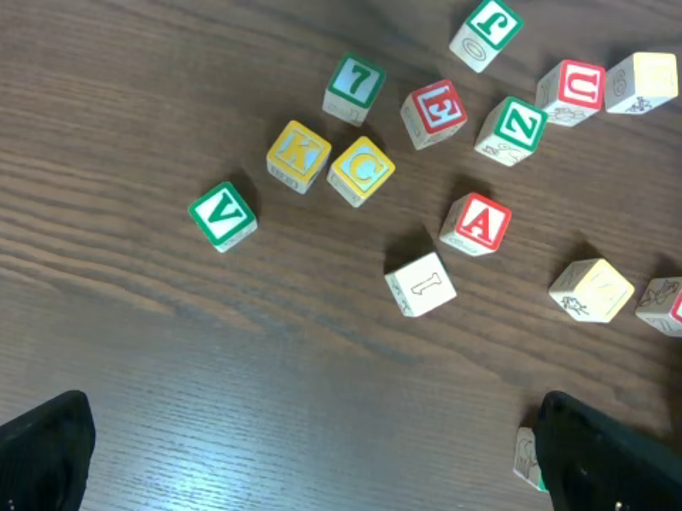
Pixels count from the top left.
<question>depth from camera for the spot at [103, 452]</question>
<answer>~27.4 cm</answer>
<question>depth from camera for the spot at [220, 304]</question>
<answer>~29.4 cm</answer>
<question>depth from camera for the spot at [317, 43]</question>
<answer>~32.2 cm</answer>
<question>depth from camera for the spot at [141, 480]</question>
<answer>~27.5 cm</answer>
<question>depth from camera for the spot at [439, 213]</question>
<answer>~32.0 cm</answer>
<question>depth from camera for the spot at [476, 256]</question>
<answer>~32.0 cm</answer>
